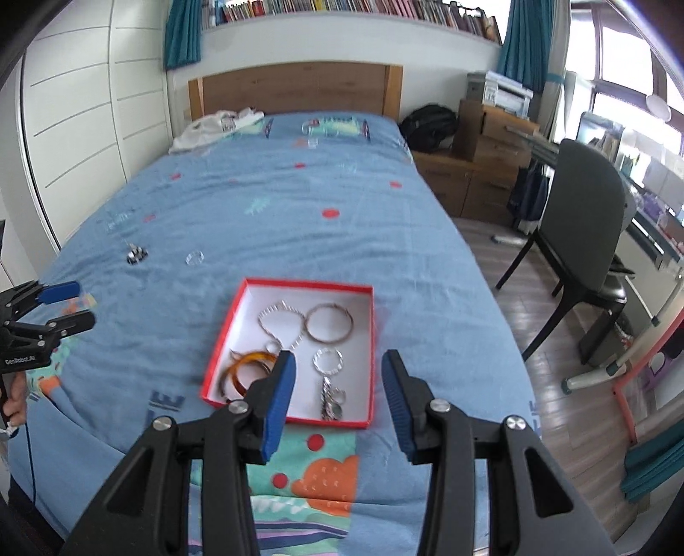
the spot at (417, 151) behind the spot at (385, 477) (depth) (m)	1.208
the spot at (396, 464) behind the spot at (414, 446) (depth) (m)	0.174
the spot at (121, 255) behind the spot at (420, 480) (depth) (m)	0.271
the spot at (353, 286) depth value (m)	0.391
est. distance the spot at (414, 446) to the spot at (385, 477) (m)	0.232
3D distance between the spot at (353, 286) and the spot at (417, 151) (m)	1.432
